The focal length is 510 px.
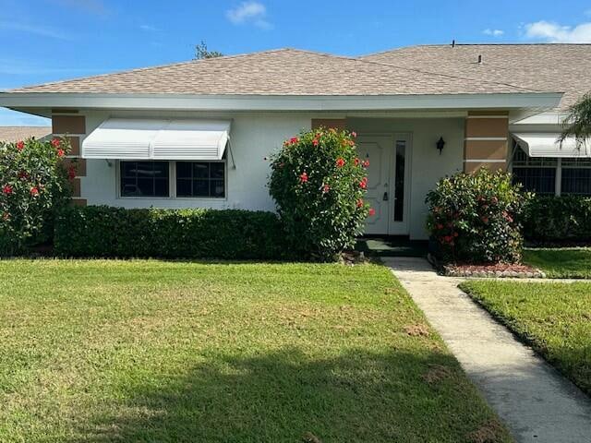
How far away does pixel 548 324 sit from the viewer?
5535mm

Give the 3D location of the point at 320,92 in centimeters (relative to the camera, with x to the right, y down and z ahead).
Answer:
(48, -243, 970)

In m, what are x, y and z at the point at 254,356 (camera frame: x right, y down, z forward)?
(-0.36, 1.18, 4.48)

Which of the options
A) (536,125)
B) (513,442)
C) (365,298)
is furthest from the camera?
(536,125)

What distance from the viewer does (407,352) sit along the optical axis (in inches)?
184

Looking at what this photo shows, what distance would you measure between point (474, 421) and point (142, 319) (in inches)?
140

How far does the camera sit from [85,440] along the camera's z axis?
3129 millimetres

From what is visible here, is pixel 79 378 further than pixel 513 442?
Yes

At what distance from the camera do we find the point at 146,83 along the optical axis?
10.3m

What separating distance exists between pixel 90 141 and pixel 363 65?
6.03 m

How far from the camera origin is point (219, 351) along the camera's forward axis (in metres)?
4.61

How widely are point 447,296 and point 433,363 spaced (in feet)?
9.04

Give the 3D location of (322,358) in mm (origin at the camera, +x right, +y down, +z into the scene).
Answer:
(237, 1194, 4465)

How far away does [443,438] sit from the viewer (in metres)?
3.21

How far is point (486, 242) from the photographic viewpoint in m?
8.70

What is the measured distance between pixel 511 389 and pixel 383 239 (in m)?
8.14

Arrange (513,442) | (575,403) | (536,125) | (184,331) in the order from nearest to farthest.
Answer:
(513,442), (575,403), (184,331), (536,125)

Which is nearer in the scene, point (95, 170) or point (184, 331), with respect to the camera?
point (184, 331)

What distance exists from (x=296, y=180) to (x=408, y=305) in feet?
10.6

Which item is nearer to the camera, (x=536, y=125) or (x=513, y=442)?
(x=513, y=442)

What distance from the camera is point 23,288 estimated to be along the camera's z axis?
274 inches

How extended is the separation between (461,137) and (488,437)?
969 cm

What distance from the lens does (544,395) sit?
3920mm
